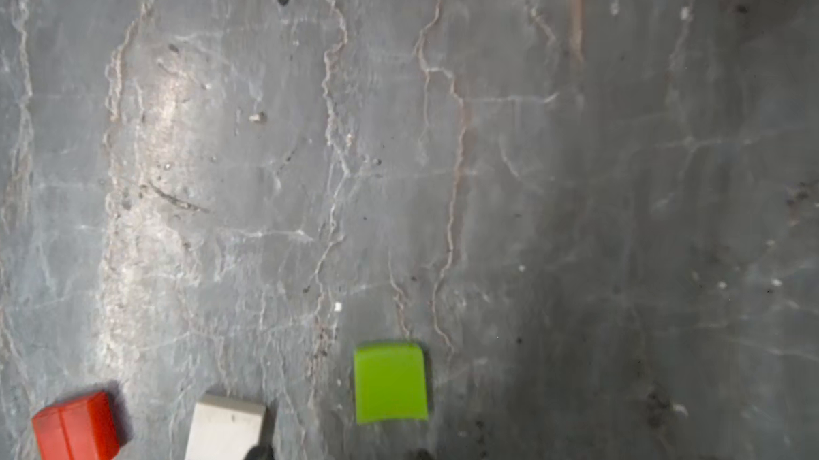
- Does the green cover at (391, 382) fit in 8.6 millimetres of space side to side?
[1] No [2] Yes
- 1
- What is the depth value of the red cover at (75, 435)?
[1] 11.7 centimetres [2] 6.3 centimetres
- 1
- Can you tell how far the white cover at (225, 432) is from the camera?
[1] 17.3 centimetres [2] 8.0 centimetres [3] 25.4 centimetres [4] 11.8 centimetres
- 4
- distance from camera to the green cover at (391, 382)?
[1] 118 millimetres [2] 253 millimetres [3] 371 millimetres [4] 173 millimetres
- 1
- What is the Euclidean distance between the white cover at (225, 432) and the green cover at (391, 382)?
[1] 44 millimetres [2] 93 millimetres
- 1
